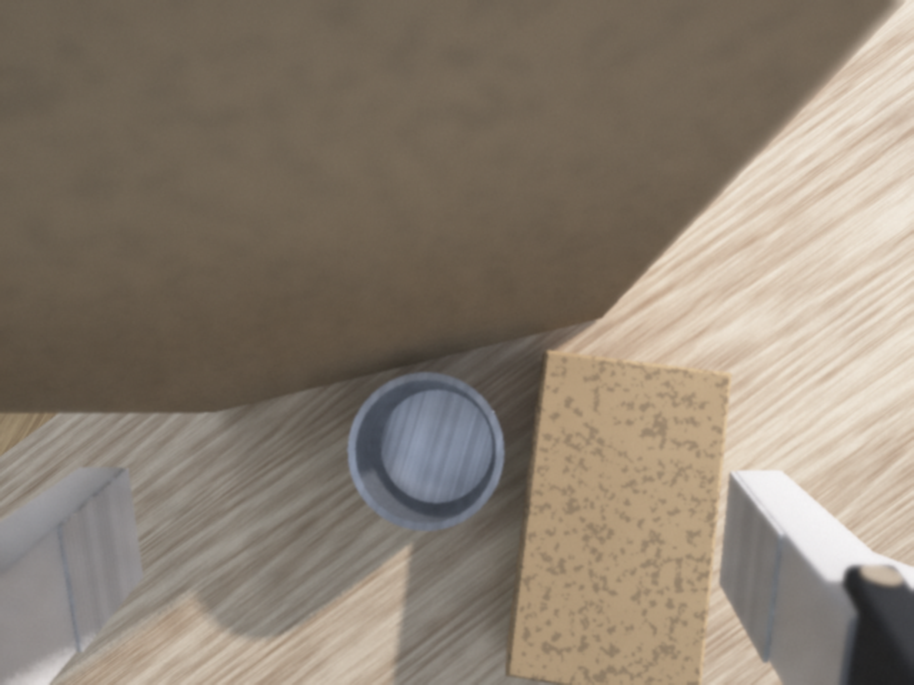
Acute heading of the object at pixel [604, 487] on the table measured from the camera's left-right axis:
82°
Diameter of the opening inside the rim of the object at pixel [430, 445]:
31 mm
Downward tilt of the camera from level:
83°
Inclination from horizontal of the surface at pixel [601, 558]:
0°
